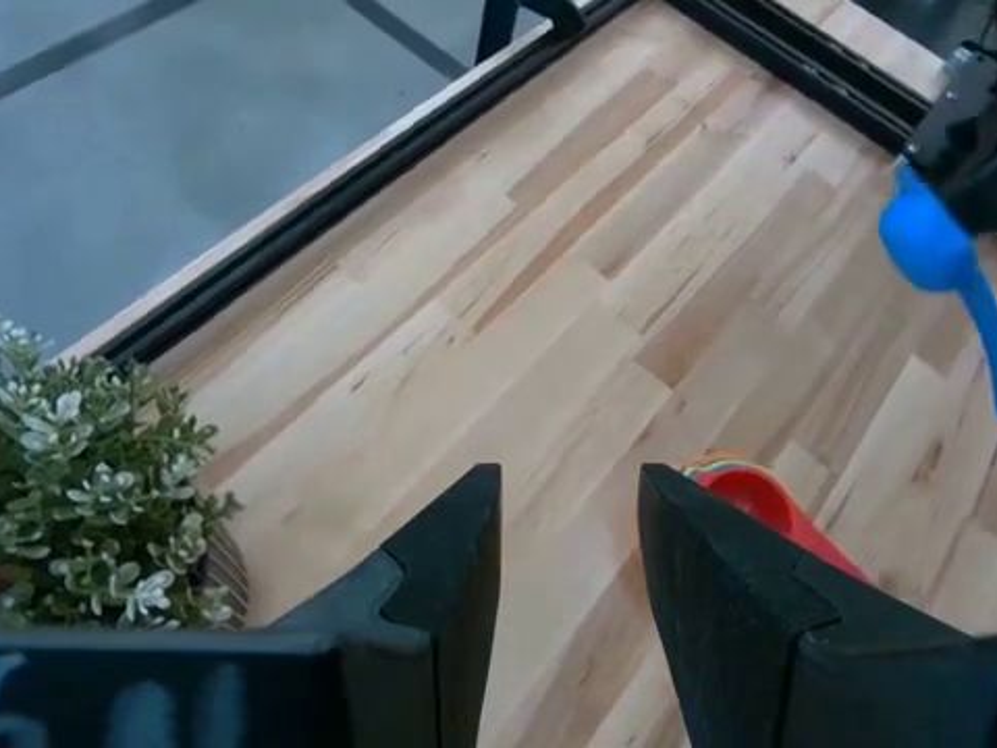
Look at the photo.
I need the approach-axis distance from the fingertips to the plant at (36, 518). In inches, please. 3.2
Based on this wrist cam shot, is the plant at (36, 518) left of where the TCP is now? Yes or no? Yes
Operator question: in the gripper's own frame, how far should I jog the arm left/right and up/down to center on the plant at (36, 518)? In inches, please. 6.3 left, 2.2 down
